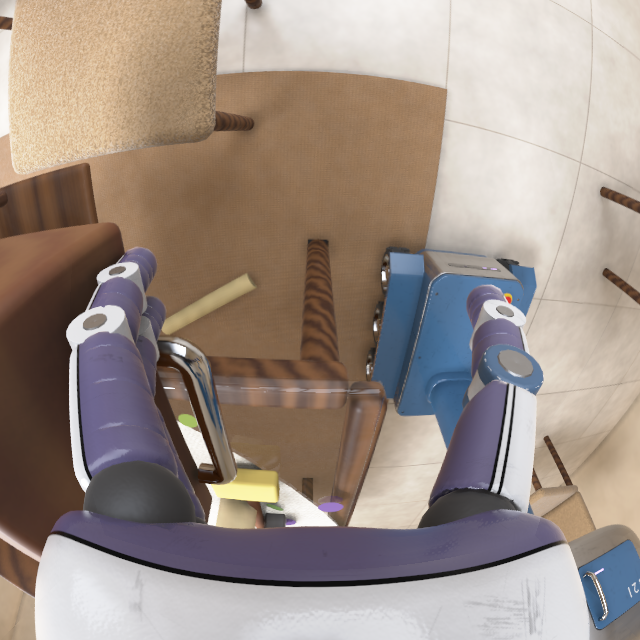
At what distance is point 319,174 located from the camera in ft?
2.880

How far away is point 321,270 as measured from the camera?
79.2 cm

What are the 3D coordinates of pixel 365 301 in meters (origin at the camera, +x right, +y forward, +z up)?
(0.162, 1.122, 0.066)

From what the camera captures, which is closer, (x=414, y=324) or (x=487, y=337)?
(x=487, y=337)

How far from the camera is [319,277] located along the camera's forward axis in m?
0.754

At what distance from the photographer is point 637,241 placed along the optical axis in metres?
0.951

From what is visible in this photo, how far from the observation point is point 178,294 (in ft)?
3.586

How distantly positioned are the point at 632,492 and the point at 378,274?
2.887 meters

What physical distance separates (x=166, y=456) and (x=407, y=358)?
0.995 meters

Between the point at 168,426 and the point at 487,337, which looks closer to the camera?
the point at 487,337

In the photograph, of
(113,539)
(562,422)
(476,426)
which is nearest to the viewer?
(113,539)

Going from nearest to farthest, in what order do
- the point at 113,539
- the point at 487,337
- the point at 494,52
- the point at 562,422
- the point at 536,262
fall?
the point at 113,539, the point at 487,337, the point at 494,52, the point at 536,262, the point at 562,422

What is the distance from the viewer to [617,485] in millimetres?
1618

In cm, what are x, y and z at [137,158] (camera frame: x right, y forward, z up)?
(-58.5, 81.3, 51.7)

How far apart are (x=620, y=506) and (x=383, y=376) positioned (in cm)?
278.3

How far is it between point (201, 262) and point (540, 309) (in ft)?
4.542

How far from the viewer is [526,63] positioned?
637 mm

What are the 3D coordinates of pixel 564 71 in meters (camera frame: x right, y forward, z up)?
(0.846, 0.622, 0.860)

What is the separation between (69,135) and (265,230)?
2.171ft

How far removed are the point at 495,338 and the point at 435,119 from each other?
954mm

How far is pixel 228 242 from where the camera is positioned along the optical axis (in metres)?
0.991

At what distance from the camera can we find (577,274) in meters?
1.063

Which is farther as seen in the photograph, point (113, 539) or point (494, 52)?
point (494, 52)
